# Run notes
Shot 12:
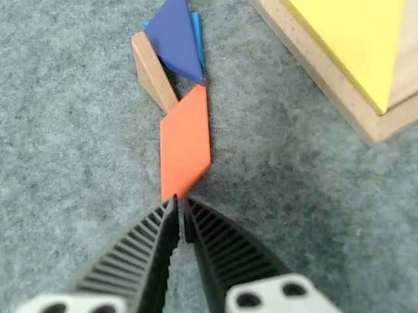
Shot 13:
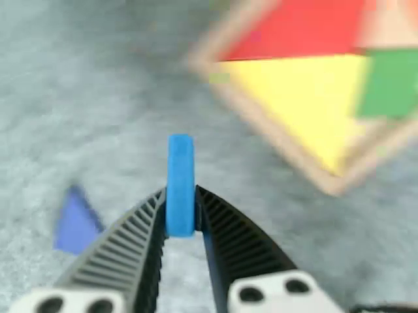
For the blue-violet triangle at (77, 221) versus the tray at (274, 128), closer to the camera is the tray.
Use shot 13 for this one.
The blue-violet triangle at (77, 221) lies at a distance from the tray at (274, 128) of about 0.149 m.
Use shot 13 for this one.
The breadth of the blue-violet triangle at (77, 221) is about 0.032 m.
